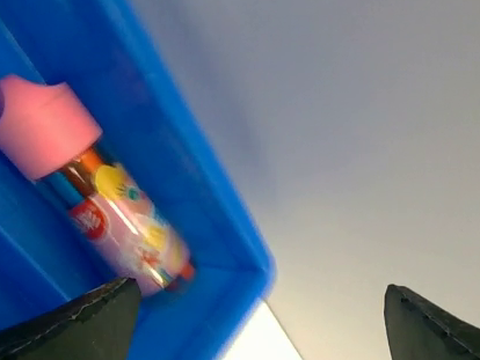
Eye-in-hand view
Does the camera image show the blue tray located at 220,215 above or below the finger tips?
above
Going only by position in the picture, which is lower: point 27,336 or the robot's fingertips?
point 27,336
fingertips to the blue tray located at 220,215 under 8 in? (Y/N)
Y
